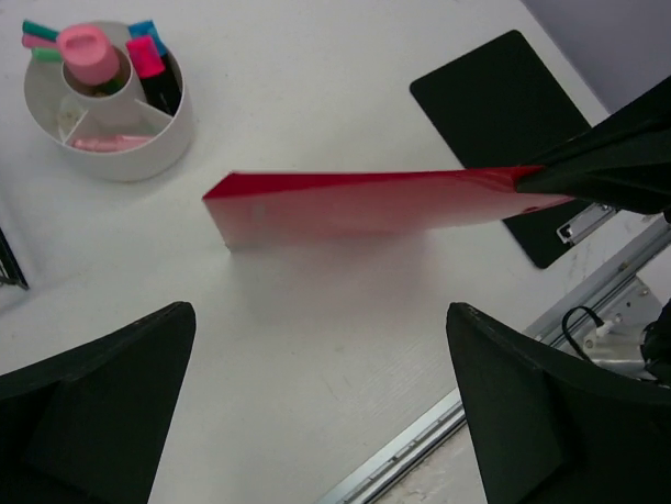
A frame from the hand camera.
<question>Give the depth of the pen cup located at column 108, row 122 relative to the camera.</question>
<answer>Roughly 42.2 centimeters.</answer>
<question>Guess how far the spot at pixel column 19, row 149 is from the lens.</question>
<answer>Roughly 48.0 centimeters.</answer>
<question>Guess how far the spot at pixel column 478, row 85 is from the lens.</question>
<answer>Roughly 60.7 centimeters.</answer>
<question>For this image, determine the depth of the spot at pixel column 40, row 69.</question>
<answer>Roughly 41.2 centimeters.</answer>
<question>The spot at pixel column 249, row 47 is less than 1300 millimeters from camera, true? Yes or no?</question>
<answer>Yes.</answer>
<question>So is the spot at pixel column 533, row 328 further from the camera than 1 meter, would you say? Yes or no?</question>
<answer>No.</answer>
